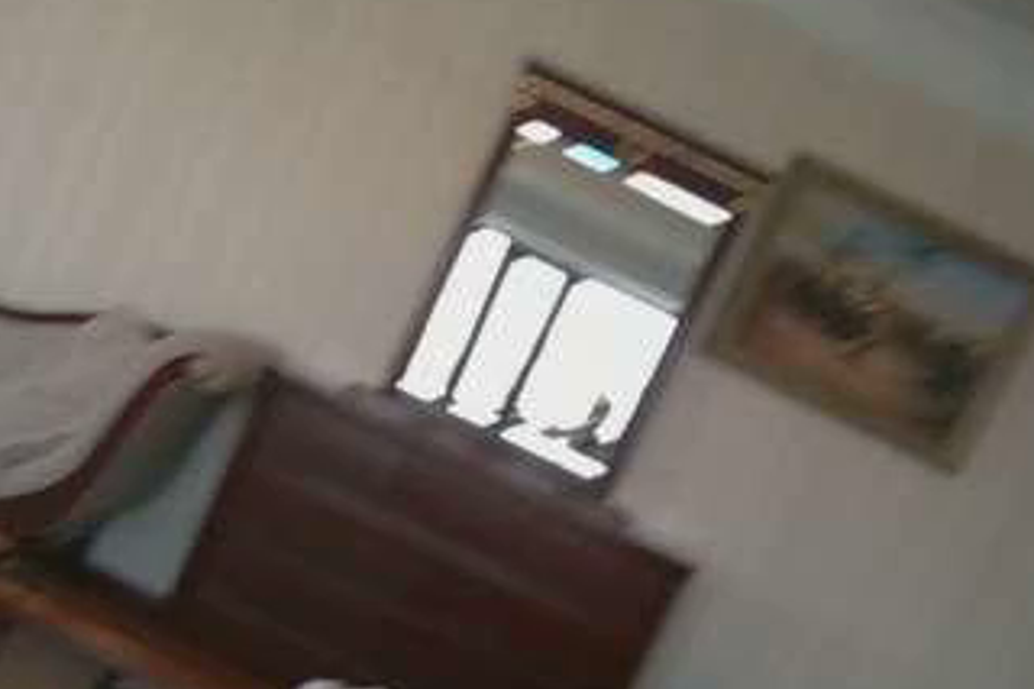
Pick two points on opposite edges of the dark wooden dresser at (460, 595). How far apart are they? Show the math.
Actual size ≈ 110.6 cm
Opposite edges: (223, 491), (635, 672)
Size in the image = √((635 − 223)² + (672 − 491)²) = 450 px
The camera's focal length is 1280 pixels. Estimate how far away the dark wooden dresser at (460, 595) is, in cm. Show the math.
Distance = focal length × actual size / size in the image = 1280 × 110.6 / 450 = 314.6 cm
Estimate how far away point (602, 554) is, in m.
3.117
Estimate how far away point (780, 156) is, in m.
3.426
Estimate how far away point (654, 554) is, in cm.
311.3
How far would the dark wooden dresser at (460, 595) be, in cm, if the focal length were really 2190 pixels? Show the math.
Distance = focal length × actual size / size in the image = 2190 × 110.6 / 450 = 538.3 cm
